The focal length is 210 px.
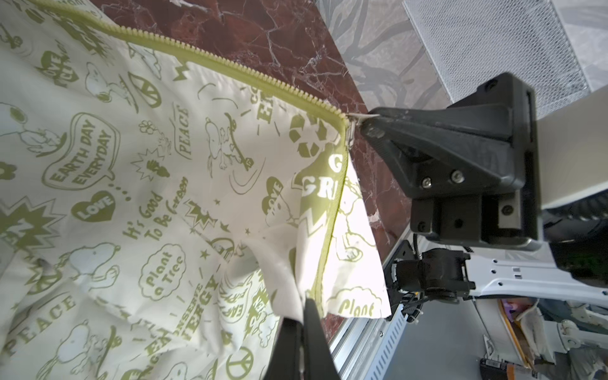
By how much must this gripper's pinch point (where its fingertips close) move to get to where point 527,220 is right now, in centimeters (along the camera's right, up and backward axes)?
(12.9, 3.4, -2.8)

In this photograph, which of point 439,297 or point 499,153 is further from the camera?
point 439,297

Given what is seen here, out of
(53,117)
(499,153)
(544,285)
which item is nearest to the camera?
(499,153)

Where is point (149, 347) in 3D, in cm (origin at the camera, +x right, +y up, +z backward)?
(-15.3, -14.7, -21.2)

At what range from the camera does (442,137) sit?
0.382ft

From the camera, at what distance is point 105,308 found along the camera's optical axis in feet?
0.659

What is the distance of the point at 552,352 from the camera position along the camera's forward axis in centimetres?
84.9

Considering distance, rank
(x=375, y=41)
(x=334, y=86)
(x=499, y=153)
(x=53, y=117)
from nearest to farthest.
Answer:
(x=499, y=153) → (x=53, y=117) → (x=334, y=86) → (x=375, y=41)

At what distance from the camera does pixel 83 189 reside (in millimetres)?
208

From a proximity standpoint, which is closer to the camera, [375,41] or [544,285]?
[544,285]

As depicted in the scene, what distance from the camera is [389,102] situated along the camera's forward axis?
2.216 feet

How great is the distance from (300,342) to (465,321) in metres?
0.828

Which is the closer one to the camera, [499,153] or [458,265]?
[499,153]

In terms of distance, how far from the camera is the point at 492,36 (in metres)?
0.460

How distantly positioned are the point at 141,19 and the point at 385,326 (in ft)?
2.180

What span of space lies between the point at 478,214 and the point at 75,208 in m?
0.338

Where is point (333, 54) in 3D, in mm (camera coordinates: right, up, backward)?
(91, 367, -624)

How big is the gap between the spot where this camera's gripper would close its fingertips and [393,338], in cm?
46.7

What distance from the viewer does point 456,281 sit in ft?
1.238

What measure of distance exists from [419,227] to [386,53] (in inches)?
25.32

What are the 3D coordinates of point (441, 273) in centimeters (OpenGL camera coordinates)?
(25.3, -14.4, -38.9)

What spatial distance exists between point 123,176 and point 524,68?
2.352ft

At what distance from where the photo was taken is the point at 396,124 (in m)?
0.118

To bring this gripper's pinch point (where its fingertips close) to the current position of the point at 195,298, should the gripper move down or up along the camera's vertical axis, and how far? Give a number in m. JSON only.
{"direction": "down", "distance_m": 0.059}

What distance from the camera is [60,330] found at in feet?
0.620

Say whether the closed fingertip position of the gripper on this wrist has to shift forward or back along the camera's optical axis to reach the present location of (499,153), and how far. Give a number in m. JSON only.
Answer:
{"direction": "forward", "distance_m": 0.021}

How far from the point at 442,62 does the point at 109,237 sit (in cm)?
71.2
